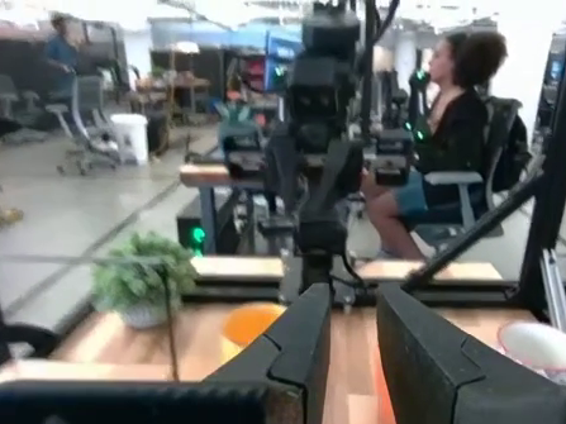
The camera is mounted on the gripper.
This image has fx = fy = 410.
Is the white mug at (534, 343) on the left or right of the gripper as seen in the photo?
right
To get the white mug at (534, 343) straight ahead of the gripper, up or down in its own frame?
down
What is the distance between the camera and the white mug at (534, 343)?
0.442 m
